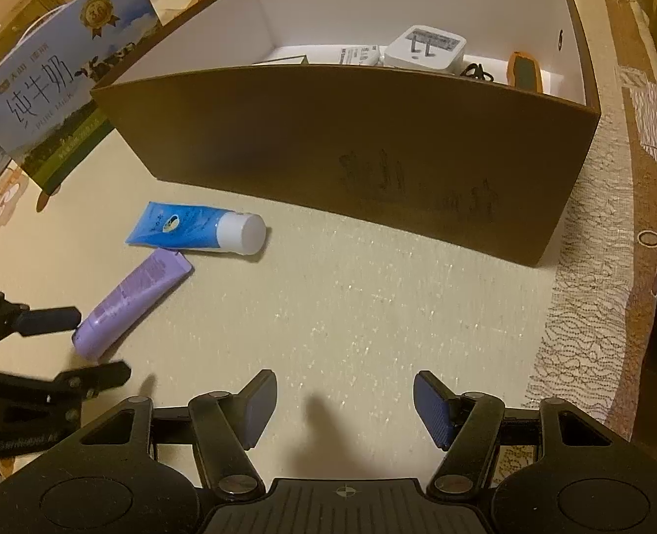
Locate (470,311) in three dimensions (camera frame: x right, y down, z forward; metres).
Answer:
(0.080, 0.024, 0.196)

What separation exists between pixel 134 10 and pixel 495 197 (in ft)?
1.62

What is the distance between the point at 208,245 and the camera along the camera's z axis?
0.795 ft

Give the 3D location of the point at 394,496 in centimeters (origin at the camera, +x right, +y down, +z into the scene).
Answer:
(1.1, 3.8, 5.2)

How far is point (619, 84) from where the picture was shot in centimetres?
26.0

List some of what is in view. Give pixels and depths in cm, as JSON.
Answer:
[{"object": "worktop", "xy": [371, 304], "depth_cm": 21.3}, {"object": "brown box", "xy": [346, 157], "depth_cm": 19.3}, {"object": "white cap", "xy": [242, 234], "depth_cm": 23.0}]

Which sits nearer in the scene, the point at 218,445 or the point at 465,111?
the point at 218,445

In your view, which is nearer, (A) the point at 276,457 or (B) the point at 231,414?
(B) the point at 231,414

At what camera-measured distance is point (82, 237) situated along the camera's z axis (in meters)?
0.32

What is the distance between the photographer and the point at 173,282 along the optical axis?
0.25m

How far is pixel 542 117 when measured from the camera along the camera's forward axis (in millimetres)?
114

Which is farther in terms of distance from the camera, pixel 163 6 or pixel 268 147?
pixel 163 6

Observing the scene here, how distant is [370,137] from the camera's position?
171 millimetres

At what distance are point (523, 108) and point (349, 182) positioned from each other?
0.11m

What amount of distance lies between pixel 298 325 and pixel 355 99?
0.13 m

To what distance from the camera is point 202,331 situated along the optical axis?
9.12 inches

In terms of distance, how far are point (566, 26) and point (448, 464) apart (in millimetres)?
289

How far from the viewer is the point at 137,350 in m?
0.24
